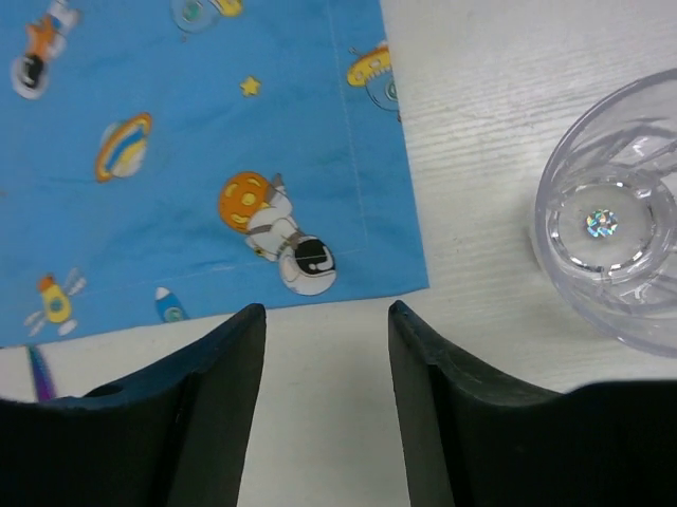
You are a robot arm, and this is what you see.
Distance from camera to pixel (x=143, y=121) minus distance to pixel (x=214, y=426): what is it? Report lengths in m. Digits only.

0.182

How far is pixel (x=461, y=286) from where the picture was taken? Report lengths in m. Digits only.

0.222

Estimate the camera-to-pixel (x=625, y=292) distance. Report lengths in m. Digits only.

0.201

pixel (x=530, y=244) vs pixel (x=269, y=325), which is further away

pixel (x=269, y=325)

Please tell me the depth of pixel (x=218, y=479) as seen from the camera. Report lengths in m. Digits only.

0.091

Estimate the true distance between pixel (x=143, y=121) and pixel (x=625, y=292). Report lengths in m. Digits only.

0.295

